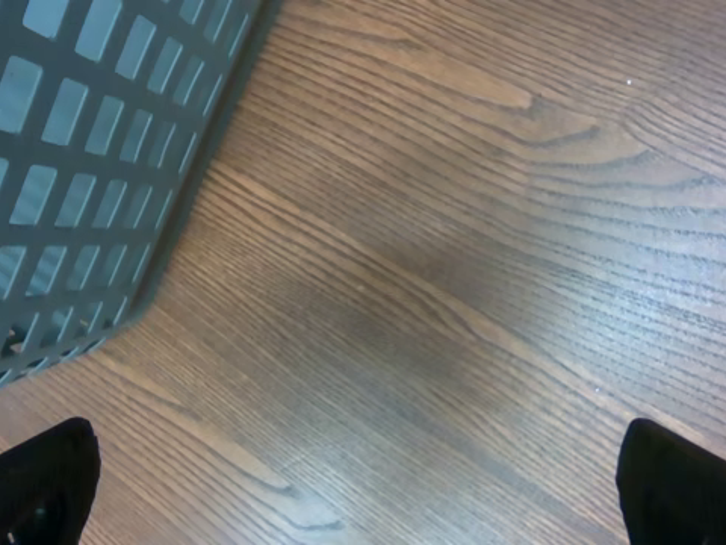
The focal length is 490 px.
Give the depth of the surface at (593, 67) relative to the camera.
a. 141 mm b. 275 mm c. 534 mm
b.
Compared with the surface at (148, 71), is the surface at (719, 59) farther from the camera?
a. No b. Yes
b.
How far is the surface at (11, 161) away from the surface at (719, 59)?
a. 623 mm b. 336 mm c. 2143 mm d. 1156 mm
b.
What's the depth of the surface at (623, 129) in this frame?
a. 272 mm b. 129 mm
a.
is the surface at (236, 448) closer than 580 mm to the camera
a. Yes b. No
a.
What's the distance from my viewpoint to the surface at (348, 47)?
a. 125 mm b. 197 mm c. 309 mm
c.
